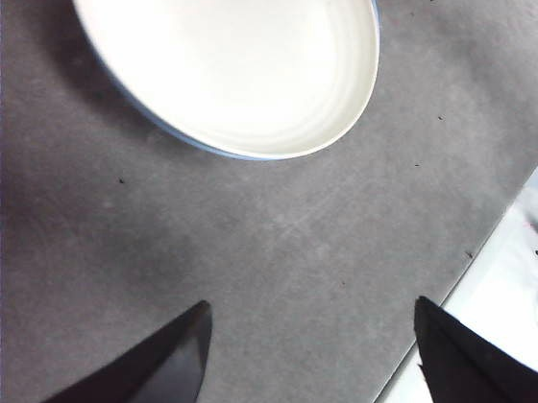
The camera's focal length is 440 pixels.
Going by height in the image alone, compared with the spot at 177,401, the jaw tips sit higher.
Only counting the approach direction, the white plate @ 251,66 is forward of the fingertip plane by 0.255 m.
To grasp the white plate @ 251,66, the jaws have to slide left.
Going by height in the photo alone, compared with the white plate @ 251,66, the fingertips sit lower.
